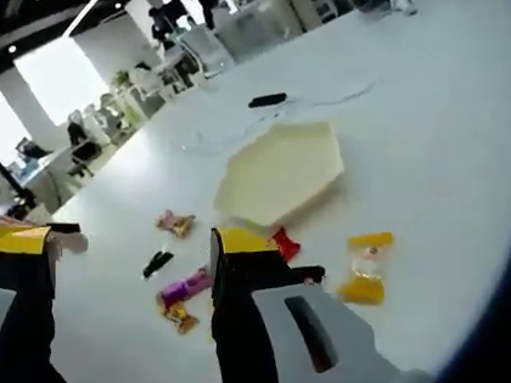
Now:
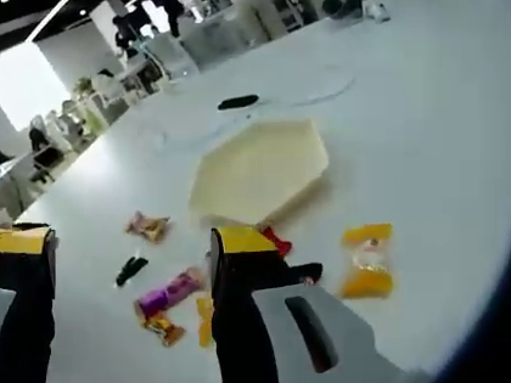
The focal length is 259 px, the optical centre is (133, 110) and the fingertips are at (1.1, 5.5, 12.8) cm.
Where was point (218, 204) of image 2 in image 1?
[240, 205]
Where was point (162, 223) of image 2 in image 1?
[189, 220]
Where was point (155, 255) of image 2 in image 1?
[180, 250]
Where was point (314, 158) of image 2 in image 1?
[330, 162]
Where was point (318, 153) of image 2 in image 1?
[334, 157]
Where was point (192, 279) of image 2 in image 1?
[208, 274]
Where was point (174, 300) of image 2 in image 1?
[193, 292]
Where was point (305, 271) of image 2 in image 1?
[307, 273]
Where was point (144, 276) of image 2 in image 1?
[168, 269]
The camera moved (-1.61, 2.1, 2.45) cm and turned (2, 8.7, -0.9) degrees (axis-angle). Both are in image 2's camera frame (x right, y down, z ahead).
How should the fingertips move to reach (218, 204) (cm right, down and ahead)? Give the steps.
In image 1: (240, 205)
Lens distortion: too large to triangulate
Estimated depth ≈ 32.8 cm
Right of the camera ≈ 11.8 cm
Down from the camera ≈ 13.1 cm
Offset = (right, down, depth) - fingertips = (11.8, 13.1, 32.8) - (1.1, 5.5, 12.8) = (10.7, 7.6, 20.0) cm
Between the fingers? no
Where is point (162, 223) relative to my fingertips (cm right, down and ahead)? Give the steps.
In image 1: (189, 220)
Lens distortion: too large to triangulate
Estimated depth ≈ 34.5 cm
Right of the camera ≈ 4.1 cm
Down from the camera ≈ 16.2 cm
Offset = (right, down, depth) - fingertips = (4.1, 16.2, 34.5) - (1.1, 5.5, 12.8) = (3.0, 10.7, 21.7) cm
Between the fingers? no
